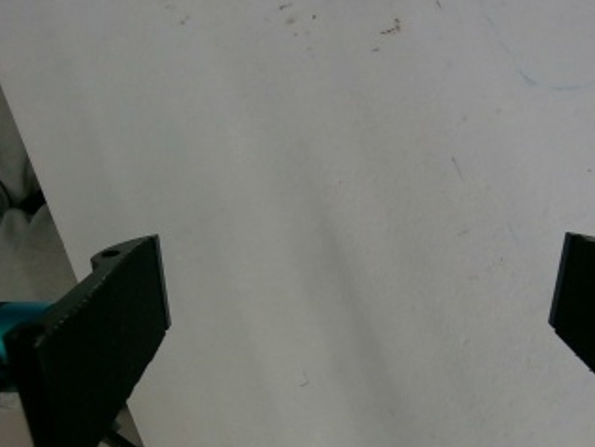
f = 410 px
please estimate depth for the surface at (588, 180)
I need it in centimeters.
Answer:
It's about 24.1 cm away.
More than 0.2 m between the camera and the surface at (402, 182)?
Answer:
yes
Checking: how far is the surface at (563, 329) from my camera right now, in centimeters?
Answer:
Depth: 9.1 cm.
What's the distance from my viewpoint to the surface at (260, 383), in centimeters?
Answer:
23.7 cm.
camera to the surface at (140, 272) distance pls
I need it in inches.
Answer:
Roughly 3.6 in.
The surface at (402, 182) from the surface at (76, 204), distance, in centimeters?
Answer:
Close to 19.7 cm.
